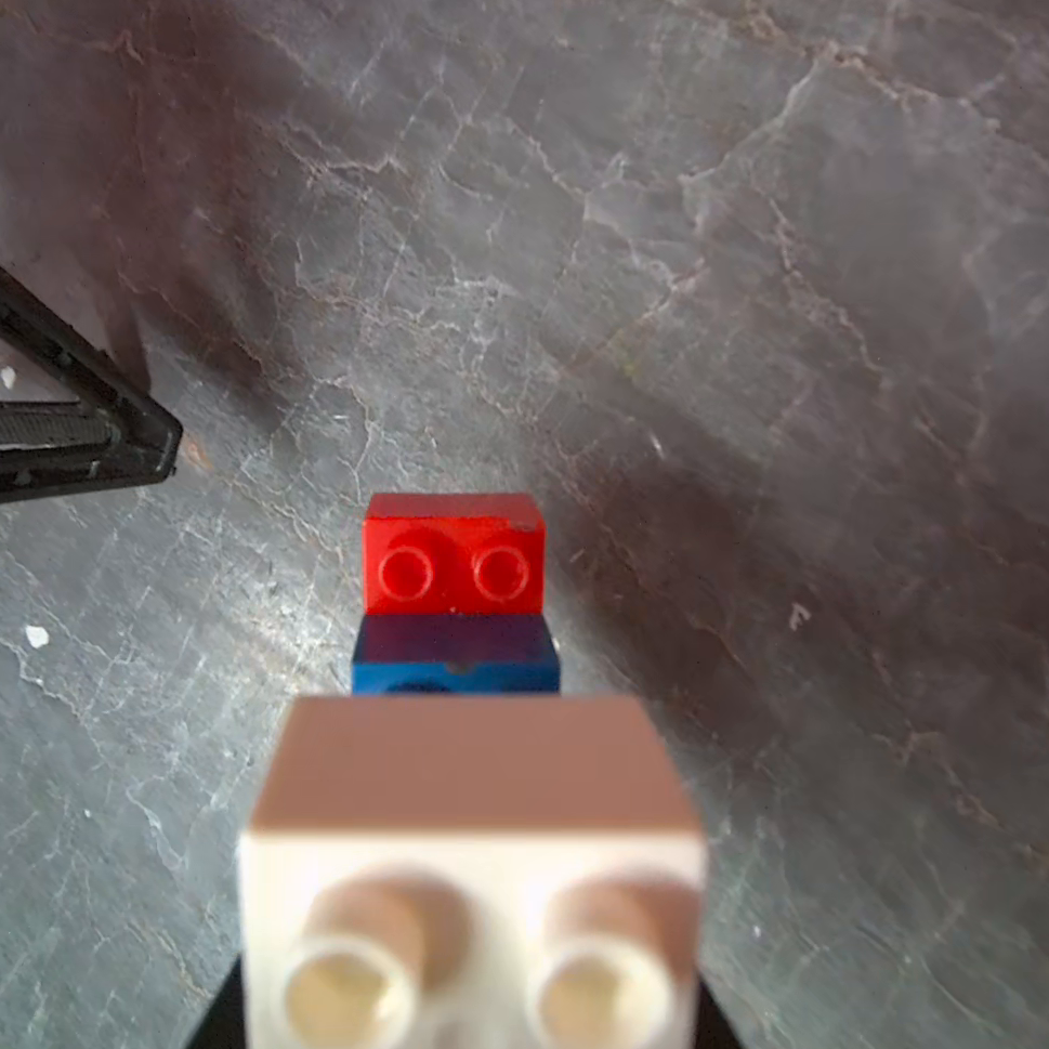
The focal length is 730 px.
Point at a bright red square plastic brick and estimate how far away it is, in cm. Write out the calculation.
Pixel: (453, 550)
Endpoints: (364, 554), (542, 554)
Apparent size = 542 − 364 = 178 px
Real size ≈ 3.1 cm
Distance from the camera = focal length × real size ÷ apparent size = 730 × 3.1 ÷ 178 = 12.7 cm
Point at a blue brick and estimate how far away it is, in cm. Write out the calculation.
Pixel: (417, 653)
Endpoints: (354, 655), (555, 653)
Apparent size = √((555 − 354)² + (655 − 653)²) = 201 px
Real size ≈ 3.1 cm
Distance from the camera = focal length × real size ÷ apparent size = 730 × 3.1 ÷ 201 = 11.3 cm
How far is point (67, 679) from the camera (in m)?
0.224
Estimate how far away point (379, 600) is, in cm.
12.7
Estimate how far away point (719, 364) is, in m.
0.176
